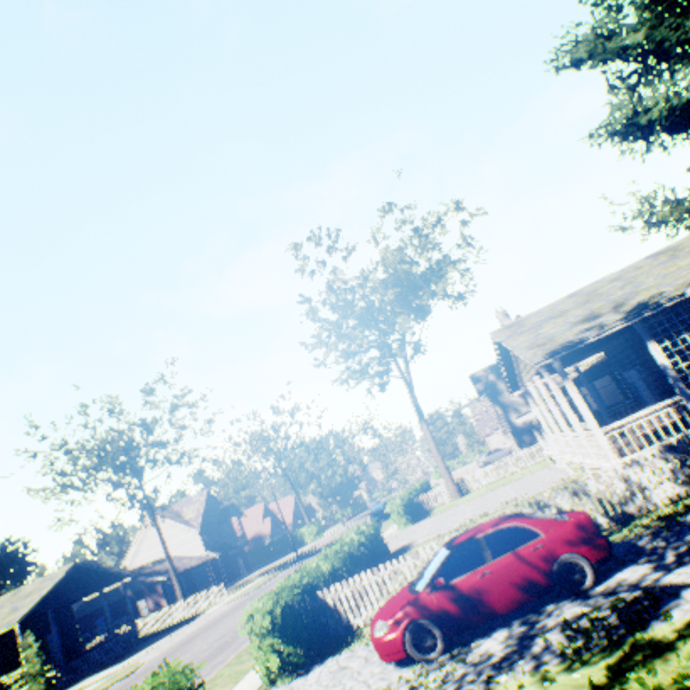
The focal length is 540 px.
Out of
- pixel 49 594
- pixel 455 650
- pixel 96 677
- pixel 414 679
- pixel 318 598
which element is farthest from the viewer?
pixel 49 594

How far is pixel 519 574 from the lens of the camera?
10343mm

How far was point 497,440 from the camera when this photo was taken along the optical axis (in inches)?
2889

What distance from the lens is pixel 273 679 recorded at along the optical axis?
43.4 ft

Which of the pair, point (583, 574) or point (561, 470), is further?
point (561, 470)

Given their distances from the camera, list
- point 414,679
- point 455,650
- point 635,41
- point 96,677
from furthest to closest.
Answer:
point 635,41 > point 96,677 > point 455,650 > point 414,679

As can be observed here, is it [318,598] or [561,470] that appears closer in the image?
[318,598]

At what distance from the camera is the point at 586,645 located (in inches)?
320

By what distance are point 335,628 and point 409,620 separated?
17.9ft

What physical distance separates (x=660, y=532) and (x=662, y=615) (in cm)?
432

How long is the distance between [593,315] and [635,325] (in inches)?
61.0

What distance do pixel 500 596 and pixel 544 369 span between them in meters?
10.3

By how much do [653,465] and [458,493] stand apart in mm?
27313

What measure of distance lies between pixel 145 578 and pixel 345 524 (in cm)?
3355

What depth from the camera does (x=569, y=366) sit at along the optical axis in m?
26.0

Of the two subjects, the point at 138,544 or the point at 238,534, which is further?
the point at 238,534

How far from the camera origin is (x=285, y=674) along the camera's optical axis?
13504mm

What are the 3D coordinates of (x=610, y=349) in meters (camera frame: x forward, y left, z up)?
(24.25, -11.34, -0.15)

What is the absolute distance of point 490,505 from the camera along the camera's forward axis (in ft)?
92.9

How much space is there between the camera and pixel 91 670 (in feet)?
110

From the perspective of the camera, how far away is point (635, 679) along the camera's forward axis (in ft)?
21.5

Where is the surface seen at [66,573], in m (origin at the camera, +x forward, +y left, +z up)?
(34.18, 18.32, -14.89)

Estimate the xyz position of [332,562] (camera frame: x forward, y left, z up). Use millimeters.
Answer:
(18341, 506, -7349)
